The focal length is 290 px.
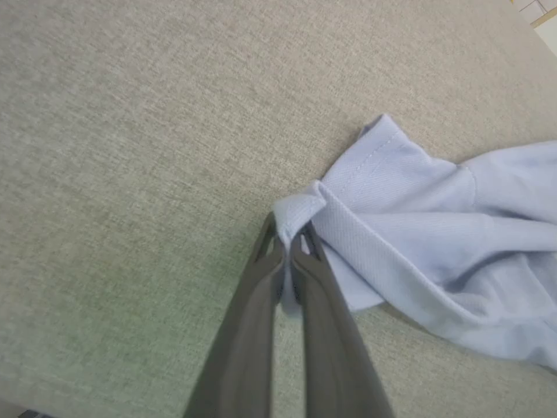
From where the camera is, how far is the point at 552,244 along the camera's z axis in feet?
0.475

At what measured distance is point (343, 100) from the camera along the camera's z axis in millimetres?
148

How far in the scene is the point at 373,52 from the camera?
16.3cm

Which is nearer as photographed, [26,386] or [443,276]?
[26,386]

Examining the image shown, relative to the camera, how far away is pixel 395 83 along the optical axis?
0.166 metres

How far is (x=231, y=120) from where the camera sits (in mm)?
124

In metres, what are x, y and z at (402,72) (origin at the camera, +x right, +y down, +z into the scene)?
(0.077, -0.085, 0.170)

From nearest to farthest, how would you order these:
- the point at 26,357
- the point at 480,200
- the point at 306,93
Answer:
the point at 26,357, the point at 306,93, the point at 480,200

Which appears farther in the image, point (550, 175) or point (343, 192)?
point (550, 175)

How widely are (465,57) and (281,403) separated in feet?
0.832

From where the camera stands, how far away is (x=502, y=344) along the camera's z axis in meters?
0.158

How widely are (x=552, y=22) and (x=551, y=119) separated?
968mm

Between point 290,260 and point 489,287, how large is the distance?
116 millimetres

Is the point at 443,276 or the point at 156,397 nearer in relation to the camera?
the point at 156,397

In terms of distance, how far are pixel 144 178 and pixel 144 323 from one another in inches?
2.24

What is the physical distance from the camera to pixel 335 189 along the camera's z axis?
0.439 ft

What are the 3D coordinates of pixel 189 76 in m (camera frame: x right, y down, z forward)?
(-0.039, -0.058, 0.120)

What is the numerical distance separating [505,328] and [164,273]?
0.597 feet

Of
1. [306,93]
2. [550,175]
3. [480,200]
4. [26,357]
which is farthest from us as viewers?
[550,175]

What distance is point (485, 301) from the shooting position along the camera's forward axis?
5.18 inches

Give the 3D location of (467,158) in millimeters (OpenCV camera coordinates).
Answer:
(123, -33, 181)

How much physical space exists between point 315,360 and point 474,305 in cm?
10.9

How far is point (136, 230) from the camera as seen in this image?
10.9 centimetres
